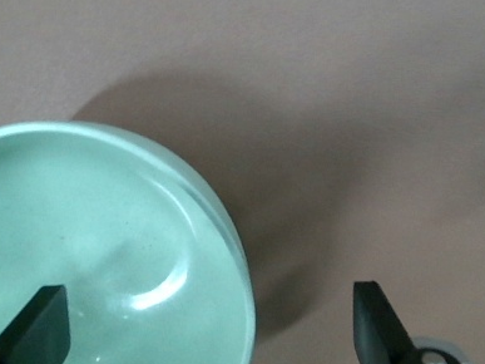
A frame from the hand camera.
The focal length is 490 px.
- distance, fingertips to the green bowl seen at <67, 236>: 0.074 m
